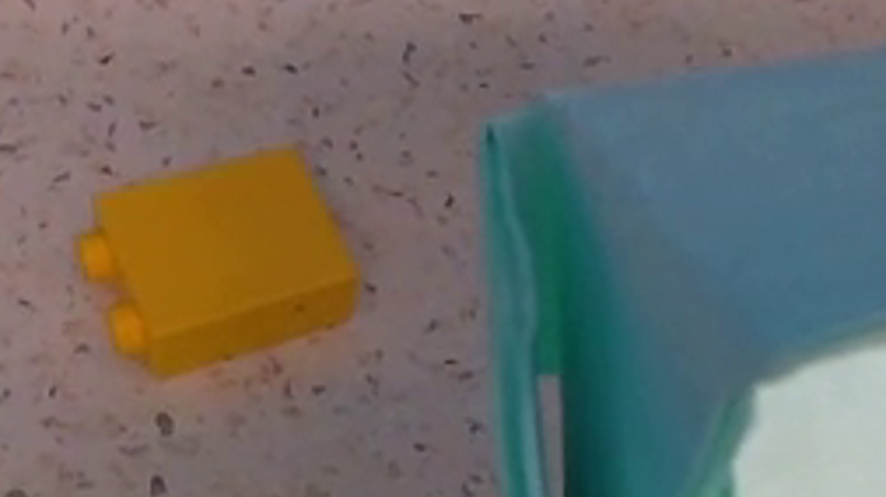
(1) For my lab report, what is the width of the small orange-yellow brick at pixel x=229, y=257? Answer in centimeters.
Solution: That'd be about 3.9 centimeters.
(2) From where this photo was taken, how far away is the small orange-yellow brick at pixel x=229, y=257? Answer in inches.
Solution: Roughly 9.5 inches from the viewpoint.
